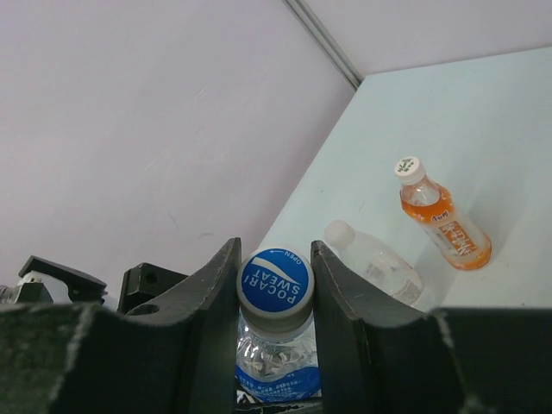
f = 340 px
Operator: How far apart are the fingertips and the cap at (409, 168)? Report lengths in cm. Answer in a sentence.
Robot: The cap at (409, 168) is 27.3cm away.
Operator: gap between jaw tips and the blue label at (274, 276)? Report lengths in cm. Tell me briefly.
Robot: Looks like 2.7cm.
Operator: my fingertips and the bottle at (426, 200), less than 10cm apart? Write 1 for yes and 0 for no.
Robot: 0
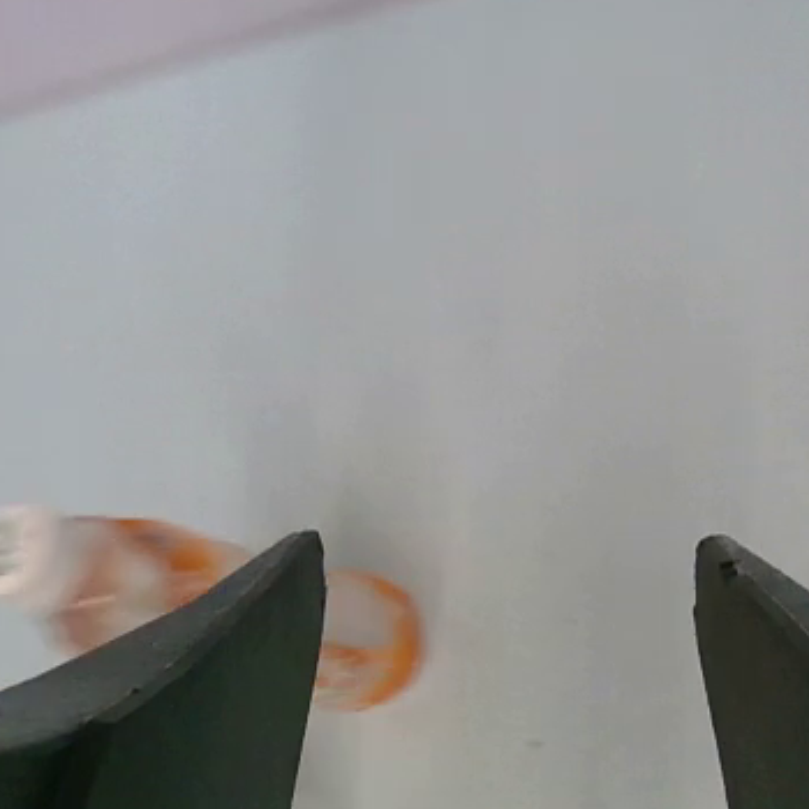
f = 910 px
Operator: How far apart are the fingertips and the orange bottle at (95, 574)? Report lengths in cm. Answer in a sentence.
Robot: The orange bottle at (95, 574) is 18.0cm away.
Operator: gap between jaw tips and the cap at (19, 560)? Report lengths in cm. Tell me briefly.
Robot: Looks like 18.4cm.
